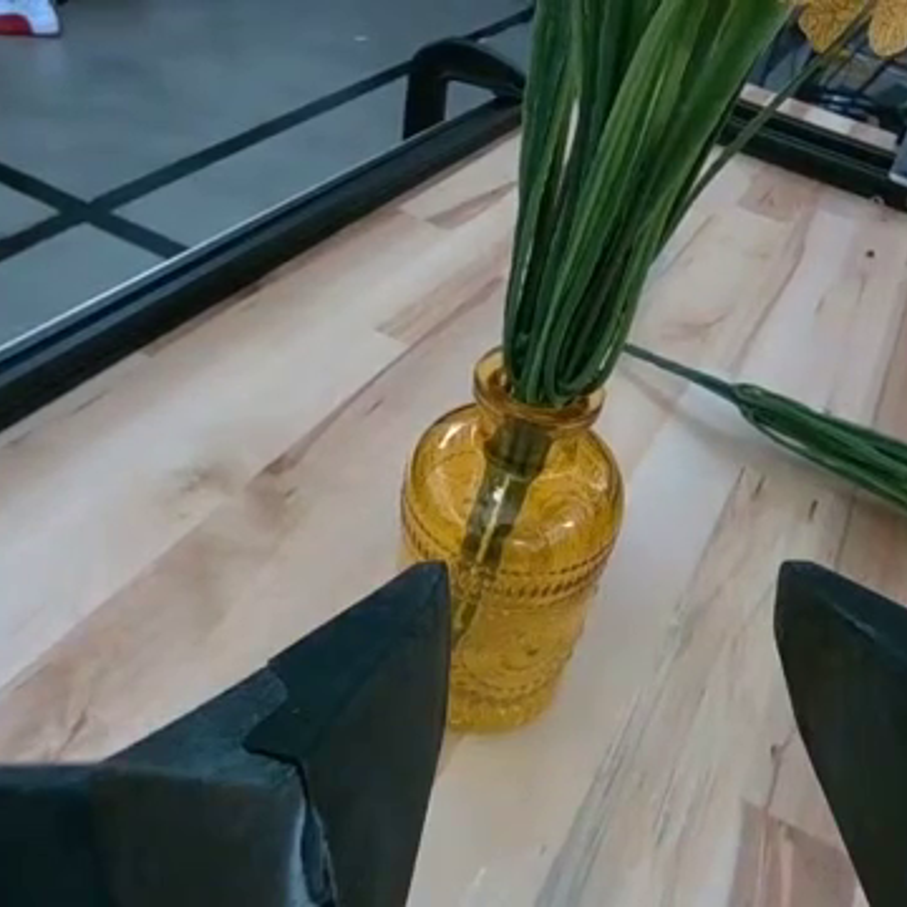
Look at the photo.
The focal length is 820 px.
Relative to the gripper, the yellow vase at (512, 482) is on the left.
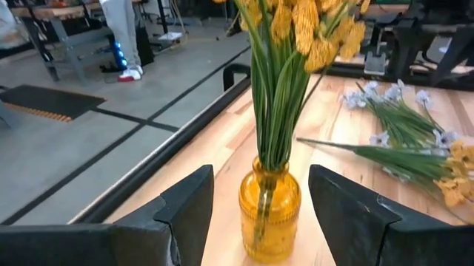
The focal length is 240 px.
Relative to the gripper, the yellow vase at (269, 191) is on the right.
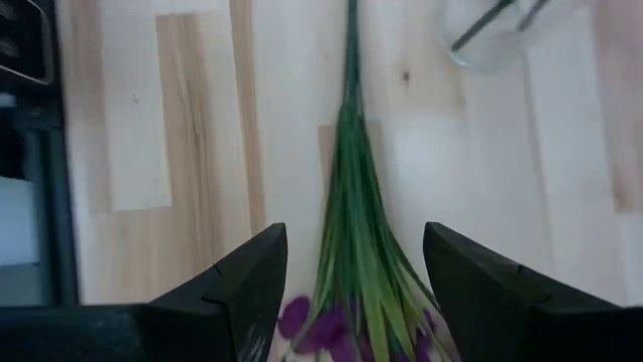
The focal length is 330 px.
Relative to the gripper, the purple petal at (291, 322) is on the left.
